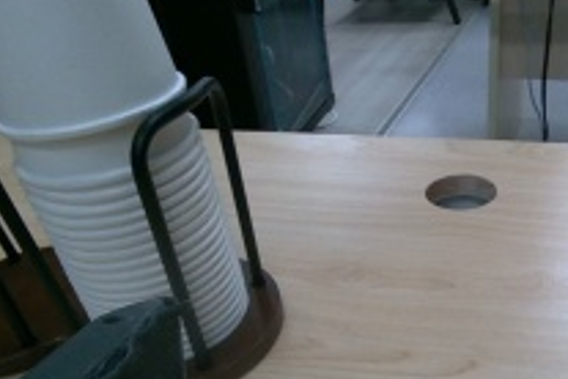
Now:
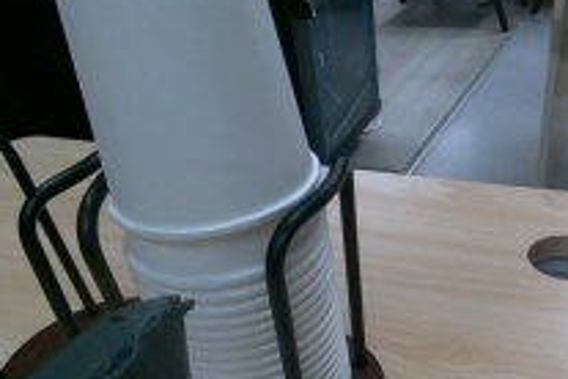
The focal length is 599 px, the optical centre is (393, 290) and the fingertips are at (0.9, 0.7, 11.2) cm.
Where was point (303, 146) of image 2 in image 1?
[165, 62]
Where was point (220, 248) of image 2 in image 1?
[89, 149]
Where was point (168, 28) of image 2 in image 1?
out of view
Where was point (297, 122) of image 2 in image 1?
[157, 40]
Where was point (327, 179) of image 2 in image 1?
[188, 91]
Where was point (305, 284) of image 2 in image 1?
[178, 188]
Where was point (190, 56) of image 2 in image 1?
out of view
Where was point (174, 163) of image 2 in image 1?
[39, 68]
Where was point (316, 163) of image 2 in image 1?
[182, 79]
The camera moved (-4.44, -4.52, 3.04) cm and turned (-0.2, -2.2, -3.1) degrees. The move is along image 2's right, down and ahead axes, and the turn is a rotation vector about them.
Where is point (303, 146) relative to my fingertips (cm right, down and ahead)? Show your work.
Match in image 1: (165, 62)
Lens distortion: small
Corrected for the turn = (165, 62) rotated by (0.2, 2.2, 3.1) degrees = (203, 51)
Parallax in x = 203 − 303 = -100 px
Pixels from centre = 203 − 393 = -190 px
Depth = (focal length × move right − pixels from centre × move ahead) ÷ parallax = (599 × (-4.44) − (-190) × 3.04) ÷ (-100) = (-2659.56 − (-577.6)) ÷ (-100) = -2081.96 ÷ (-100) = 20.8 cm
Right of the camera = (x − centre x) × depth ÷ focal length = (303 − 393) × 20.8 ÷ 599 = -3.1 cm
Down from the camera = (y − centre y) × depth ÷ focal length = (146 − 290) × 20.8 ÷ 599 = -5.0 cm
From the fingertips = (right, down, depth) − fingertips = (-3.1, -5.0, 20.8) − (0.9, 0.7, 11.2) = (-4.0, -5.7, 9.6) cm
Would the fingertips close on that exact spot? no
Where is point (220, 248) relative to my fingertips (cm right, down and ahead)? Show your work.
Match in image 1: (89, 149)
Lens distortion: small
Corrected for the turn = (89, 149) rotated by (0.2, 2.2, 3.1) degrees = (125, 134)
Parallax in y = 134 − 248 = -114 px
Pixels from centre = 134 − 290 = -156 px
Depth = (focal length × move down − pixels from centre × move ahead) ÷ parallax = (599 × (-4.52) − (-156) × 3.04) ÷ (-114) = (-2707.48 − (-474.24)) ÷ (-114) = -2233.24 ÷ (-114) = 19.6 cm
Right of the camera = (x − centre x) × depth ÷ focal length = (220 − 393) × 19.6 ÷ 599 = -5.7 cm
Down from the camera = (y − centre y) × depth ÷ focal length = (248 − 290) × 19.6 ÷ 599 = -1.4 cm
From the fingertips = (right, down, depth) − fingertips = (-5.7, -1.4, 19.6) − (0.9, 0.7, 11.2) = (-6.6, -2.1, 8.4) cm
Would the fingertips close on that exact spot? no
